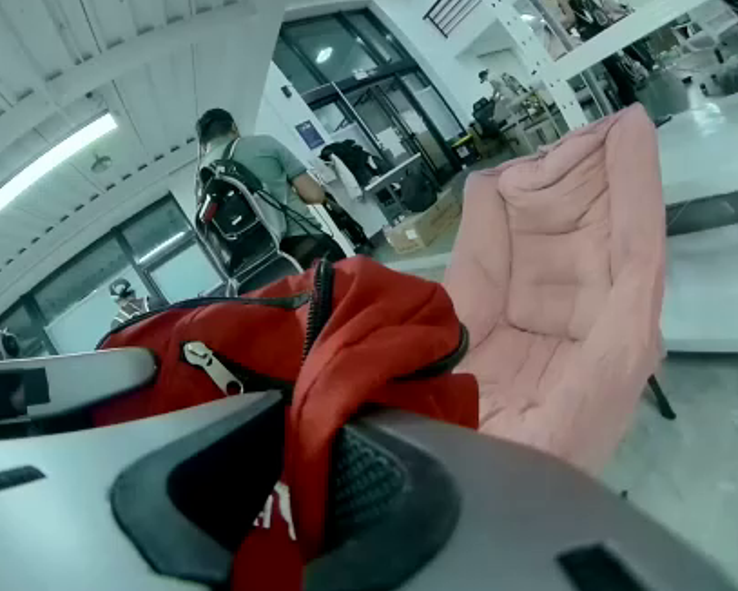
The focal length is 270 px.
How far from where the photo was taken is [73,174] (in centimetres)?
150.7

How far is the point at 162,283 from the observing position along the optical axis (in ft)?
9.10

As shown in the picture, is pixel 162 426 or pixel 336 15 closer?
pixel 162 426

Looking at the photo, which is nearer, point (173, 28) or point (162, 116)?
point (173, 28)

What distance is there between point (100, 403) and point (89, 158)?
3.15m

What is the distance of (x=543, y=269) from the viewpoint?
0.79 meters

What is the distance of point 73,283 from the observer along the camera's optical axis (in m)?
2.23

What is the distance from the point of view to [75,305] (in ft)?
7.38

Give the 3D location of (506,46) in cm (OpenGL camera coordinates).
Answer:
(303.4, 459.8, -406.5)

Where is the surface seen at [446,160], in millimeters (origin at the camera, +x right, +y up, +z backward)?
(1616, 2557, -5070)

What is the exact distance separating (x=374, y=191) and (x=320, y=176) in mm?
797

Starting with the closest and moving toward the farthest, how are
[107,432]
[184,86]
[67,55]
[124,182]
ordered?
[107,432] → [67,55] → [184,86] → [124,182]

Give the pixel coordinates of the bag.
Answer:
(249, 338)

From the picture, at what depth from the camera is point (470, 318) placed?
2.872 feet

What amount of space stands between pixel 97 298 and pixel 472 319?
13.171 feet

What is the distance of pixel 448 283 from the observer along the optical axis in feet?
3.03

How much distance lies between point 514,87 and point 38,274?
311.34 inches

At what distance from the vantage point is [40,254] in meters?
1.76
